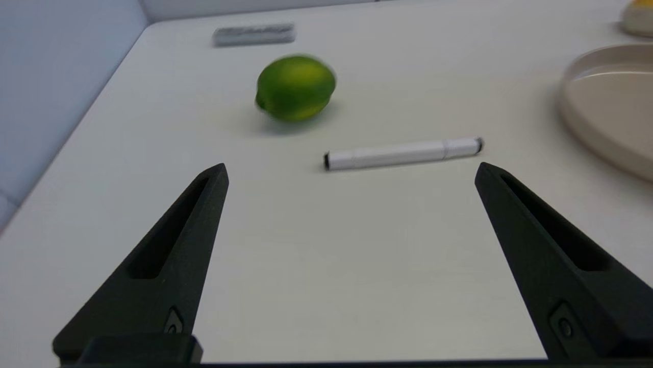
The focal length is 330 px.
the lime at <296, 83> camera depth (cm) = 32.8
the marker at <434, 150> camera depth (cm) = 31.5
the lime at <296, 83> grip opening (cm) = 7.4
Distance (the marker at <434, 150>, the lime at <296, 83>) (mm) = 150
